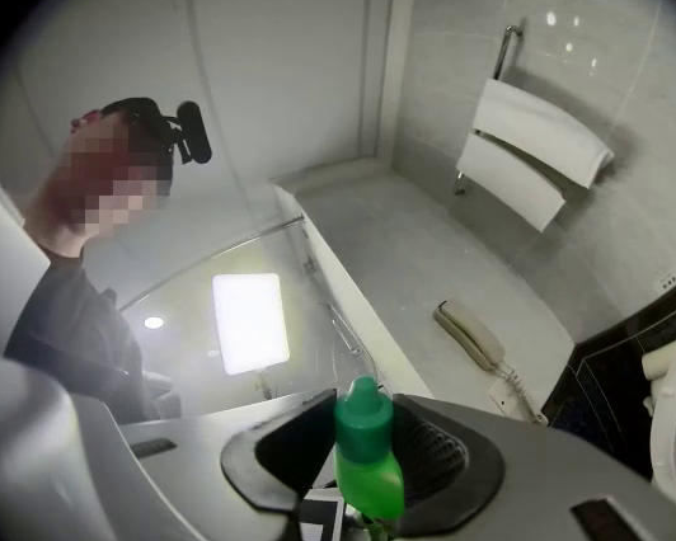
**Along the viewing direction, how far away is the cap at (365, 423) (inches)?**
2.7 inches

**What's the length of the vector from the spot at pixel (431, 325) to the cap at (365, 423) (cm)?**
47.6 centimeters

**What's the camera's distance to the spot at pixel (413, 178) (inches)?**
35.3 inches

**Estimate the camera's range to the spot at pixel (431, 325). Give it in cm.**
46.9 centimeters

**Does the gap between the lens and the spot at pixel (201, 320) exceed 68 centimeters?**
yes

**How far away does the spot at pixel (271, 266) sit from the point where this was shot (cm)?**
123.5 centimeters

